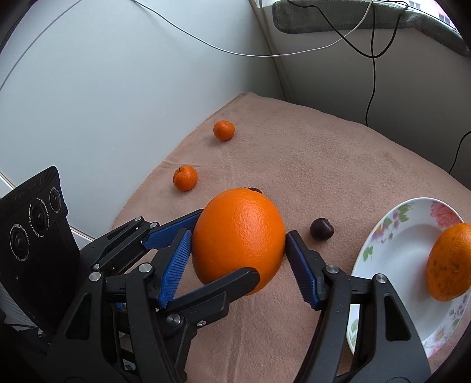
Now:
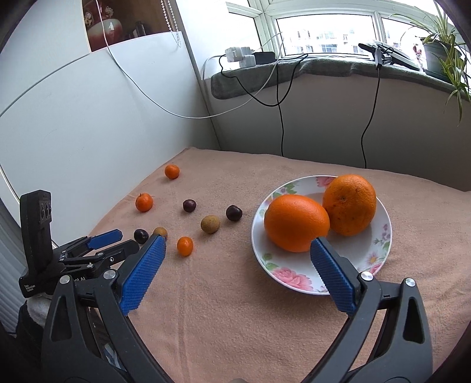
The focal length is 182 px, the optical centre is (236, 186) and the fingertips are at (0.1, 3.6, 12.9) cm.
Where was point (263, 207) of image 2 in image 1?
[371, 244]
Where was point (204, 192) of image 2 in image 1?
[274, 173]
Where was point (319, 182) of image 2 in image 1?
[433, 210]
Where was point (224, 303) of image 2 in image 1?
[287, 355]
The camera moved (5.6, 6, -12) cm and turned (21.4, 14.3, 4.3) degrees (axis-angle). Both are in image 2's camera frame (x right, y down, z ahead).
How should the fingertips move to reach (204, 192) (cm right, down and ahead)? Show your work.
Match in image 1: (274, 173)
Lens distortion: small
Without the rotation = (274, 173) rotated by (-21.4, -14.3, -4.3) degrees = (230, 241)
Parallax in y = 241 − 192 = 49 px
Pixels from centre = 241 − 186 = 55 px
Depth = (focal length × move down − pixels from centre × move ahead) / parallax = (182 × 6 − 55 × (-12)) / 49 = (1092 − (-660)) / 49 = 1752 / 49 = 35.8 cm
Right of the camera = (x − centre x) × depth / focal length = (204 − 236) × 35.8 / 182 = -6.3 cm
Down from the camera = (y − centre y) × depth / focal length = (192 − 186) × 35.8 / 182 = 1.2 cm
From the fingertips = (right, down, depth) − fingertips = (-6.3, 1.2, 35.8) − (0.1, 3.6, 12.9) = (-6.4, -2.4, 22.9) cm
Would closing now pinch that exact spot? no
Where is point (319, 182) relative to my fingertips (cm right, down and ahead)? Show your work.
Match in image 1: (433, 210)
Lens distortion: noticeable, but triangulation still works here
Without the rotation = (433, 210) rotated by (-21.4, -14.3, -4.3) degrees = (370, 261)
Parallax in y = 261 − 182 = 79 px
Pixels from centre = 261 − 186 = 75 px
Depth = (focal length × move down − pixels from centre × move ahead) / parallax = (182 × 6 − 75 × (-12)) / 79 = (1092 − (-900)) / 79 = 1992 / 79 = 25.2 cm
Right of the camera ≈ 12.4 cm
Down from the camera ≈ -0.5 cm
From the fingertips = (right, down, depth) − fingertips = (12.4, -0.5, 25.2) − (0.1, 3.6, 12.9) = (12.3, -4.1, 12.3) cm
Would closing now pinch that exact spot? no
